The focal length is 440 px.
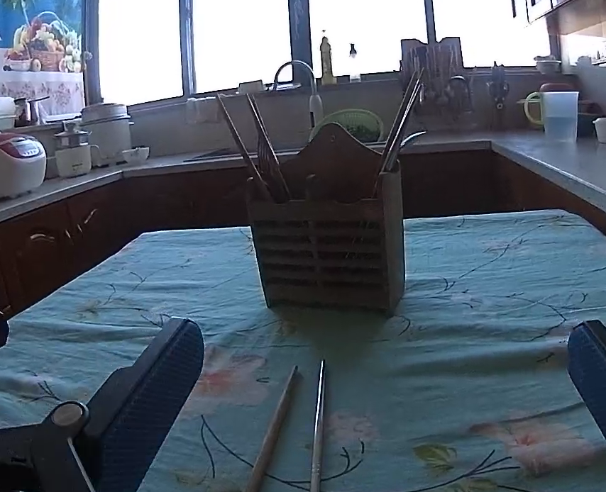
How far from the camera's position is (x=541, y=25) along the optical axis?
1.74 meters

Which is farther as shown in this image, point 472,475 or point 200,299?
point 200,299

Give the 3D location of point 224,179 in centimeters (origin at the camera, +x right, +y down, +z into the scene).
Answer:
(-28.9, -23.5, 156.6)

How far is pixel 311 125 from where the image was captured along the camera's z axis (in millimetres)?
1951

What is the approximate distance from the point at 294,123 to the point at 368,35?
588mm

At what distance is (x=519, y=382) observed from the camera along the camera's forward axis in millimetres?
276

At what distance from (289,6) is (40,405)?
215.8cm

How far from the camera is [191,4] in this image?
2098 mm

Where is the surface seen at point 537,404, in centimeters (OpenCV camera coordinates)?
(15.0, 11.2, 24.9)

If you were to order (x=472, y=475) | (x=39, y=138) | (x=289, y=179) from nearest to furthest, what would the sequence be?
(x=472, y=475), (x=289, y=179), (x=39, y=138)

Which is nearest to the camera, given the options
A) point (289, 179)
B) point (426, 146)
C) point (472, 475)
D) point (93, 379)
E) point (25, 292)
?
point (472, 475)

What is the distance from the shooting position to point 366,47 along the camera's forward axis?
1.97 meters

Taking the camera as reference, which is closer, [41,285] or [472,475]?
[472,475]

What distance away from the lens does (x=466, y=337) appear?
0.35 meters

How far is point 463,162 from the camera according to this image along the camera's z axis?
137.3cm

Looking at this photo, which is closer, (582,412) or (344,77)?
(582,412)

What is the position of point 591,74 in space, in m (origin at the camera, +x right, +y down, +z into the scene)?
(1.214, -0.717, 1.458)

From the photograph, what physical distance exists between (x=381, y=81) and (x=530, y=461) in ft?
6.11

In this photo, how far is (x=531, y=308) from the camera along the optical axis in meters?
0.37

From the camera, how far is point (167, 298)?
1.700ft

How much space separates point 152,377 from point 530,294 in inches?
15.87

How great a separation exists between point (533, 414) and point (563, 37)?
84.97 inches

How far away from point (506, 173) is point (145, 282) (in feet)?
3.42
